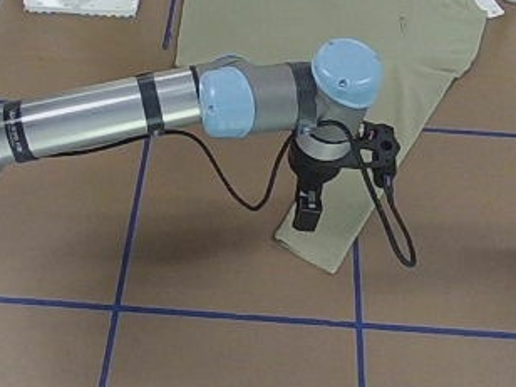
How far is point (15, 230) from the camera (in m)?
1.097
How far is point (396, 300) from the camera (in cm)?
103.0
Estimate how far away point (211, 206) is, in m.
1.125
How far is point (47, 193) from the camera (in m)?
1.145
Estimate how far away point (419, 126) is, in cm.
122.8
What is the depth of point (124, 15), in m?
1.402
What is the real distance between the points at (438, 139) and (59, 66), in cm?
79.5
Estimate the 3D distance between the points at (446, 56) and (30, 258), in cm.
92.6
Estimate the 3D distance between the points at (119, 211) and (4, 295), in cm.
23.5
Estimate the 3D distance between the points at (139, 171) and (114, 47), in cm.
32.7
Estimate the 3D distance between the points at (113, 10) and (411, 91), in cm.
68.1
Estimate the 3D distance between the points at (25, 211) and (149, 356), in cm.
35.3
